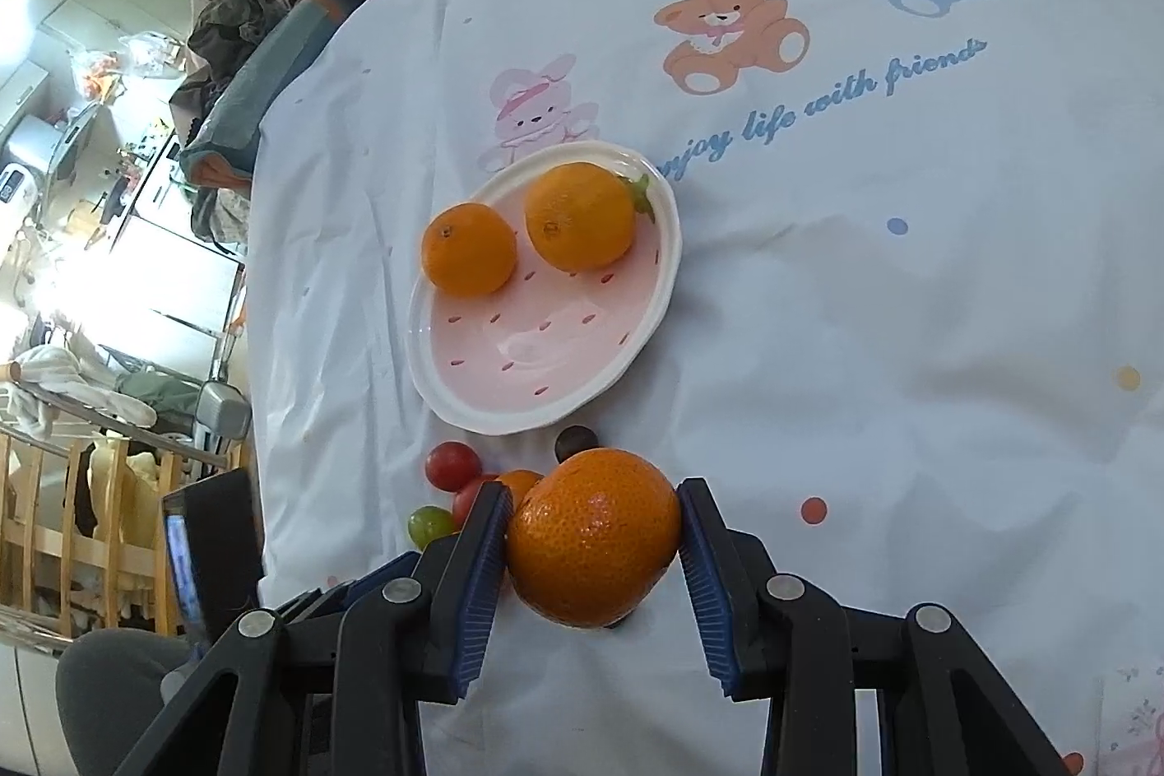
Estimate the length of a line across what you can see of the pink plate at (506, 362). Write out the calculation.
Actual size ≈ 19.2 cm
Opposite edges: (452, 423), (639, 155)
Size in pixels = √((639 − 452)² + (423 − 155)²) = 327 px
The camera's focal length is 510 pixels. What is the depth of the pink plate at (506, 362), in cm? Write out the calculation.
Depth = focal length × actual size ÷ size in pixels = 510 × 19.2 ÷ 327 = 29.9 cm
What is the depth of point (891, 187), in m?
0.20
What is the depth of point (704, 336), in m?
0.24
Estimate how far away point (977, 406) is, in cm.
15.8
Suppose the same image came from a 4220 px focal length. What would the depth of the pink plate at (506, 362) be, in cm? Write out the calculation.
Depth = focal length × actual size ÷ size in pixels = 4220 × 19.2 ÷ 327 = 247.8 cm
